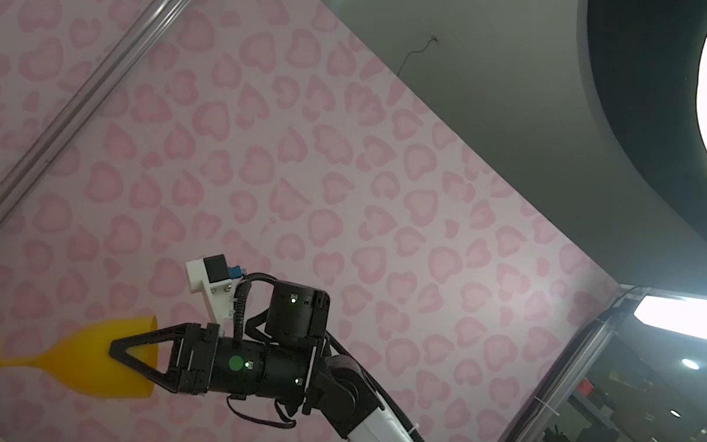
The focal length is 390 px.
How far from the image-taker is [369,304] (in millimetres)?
787

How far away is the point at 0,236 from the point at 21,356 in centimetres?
20.8

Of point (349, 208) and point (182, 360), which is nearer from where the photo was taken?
point (182, 360)

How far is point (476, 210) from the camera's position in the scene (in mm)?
826

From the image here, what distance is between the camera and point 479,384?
79.7 cm

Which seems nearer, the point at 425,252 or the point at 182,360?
the point at 182,360

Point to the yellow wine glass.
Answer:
(78, 364)

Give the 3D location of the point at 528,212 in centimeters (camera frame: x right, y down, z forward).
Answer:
(36.2, -1.4, 83.8)

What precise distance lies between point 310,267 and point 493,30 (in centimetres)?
188.3

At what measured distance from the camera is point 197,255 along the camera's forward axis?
29.33 inches

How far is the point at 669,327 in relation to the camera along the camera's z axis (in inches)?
26.68

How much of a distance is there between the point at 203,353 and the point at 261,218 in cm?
40.4

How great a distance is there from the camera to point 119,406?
709 millimetres

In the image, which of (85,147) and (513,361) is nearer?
(85,147)

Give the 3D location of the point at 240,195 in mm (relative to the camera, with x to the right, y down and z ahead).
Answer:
(-221, -43, 762)

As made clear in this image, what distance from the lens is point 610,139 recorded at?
2225mm

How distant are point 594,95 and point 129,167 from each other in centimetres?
219.2

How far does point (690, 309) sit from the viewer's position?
64.9 cm
